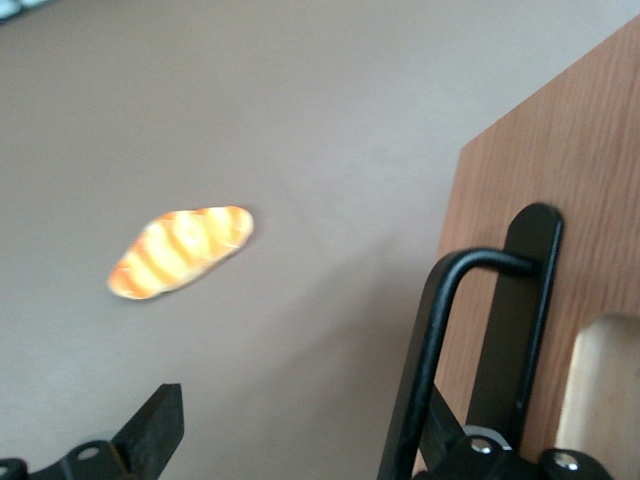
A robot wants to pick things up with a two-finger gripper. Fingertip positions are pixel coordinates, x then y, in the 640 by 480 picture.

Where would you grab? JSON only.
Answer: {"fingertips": [[158, 211], [208, 284]]}

